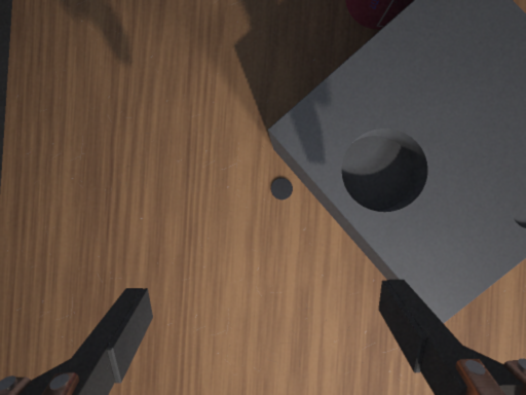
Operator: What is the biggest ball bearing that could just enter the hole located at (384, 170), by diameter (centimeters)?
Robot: 5.5 cm
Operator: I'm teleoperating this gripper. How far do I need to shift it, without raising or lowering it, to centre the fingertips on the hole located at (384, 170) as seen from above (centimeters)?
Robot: 9.7 cm
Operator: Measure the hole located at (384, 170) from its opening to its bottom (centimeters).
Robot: 2.2 cm
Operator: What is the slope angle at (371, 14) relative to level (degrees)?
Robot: 86 deg
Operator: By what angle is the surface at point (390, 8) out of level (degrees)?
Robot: 86 deg
